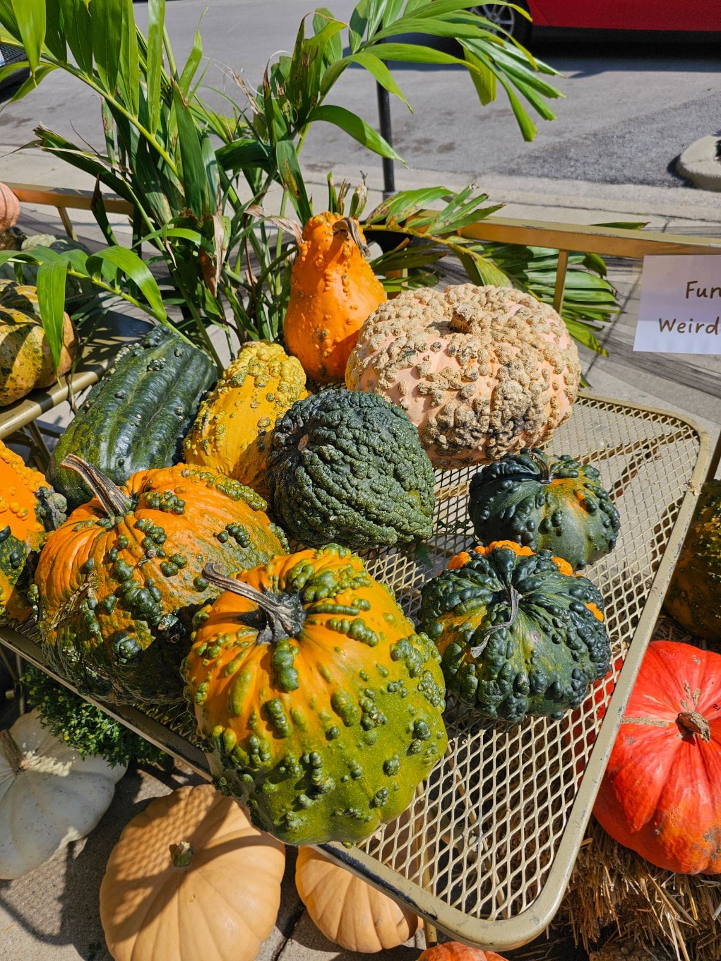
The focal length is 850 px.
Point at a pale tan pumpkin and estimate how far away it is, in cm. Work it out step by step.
Pixel: (470, 368)
Edge pixels: (355, 347), (576, 391)
Span in the image = √((576 − 355)² + (391 − 347)²) = 225 px
Actual span ≈ 24.9 cm
Distance from the camera = focal length × actual span ÷ span in the image = 850 × 24.9 ÷ 225 = 94.1 cm
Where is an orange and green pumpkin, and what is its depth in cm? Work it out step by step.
Pixel: (315, 698)
Edge pixels: (274, 560), (360, 839)
Span in the image = √((360 − 274)² + (839 − 560)²) = 292 px
Actual span ≈ 22.8 cm
Distance from the camera = focal length × actual span ÷ span in the image = 850 × 22.8 ÷ 292 = 66.4 cm
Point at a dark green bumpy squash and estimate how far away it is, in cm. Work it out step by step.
Pixel: (515, 632)
Edge pixels: (431, 579), (596, 680)
Span in the image = √((596 − 431)² + (680 − 579)²) = 193 px
Actual span ≈ 17.2 cm
Distance from the camera = focal length × actual span ÷ span in the image = 850 × 17.2 ÷ 193 = 75.8 cm
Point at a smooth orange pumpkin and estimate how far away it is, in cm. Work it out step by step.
Pixel: (329, 296)
Edge pixels: (319, 381), (339, 215)
Span in the image = √((339 − 319)² + (381 − 215)²) = 167 px
Actual span ≈ 20.8 cm
Distance from the camera = focal length × actual span ÷ span in the image = 850 × 20.8 ÷ 167 = 105.9 cm
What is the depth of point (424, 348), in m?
0.937
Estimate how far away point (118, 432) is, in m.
0.983
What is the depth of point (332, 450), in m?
0.835
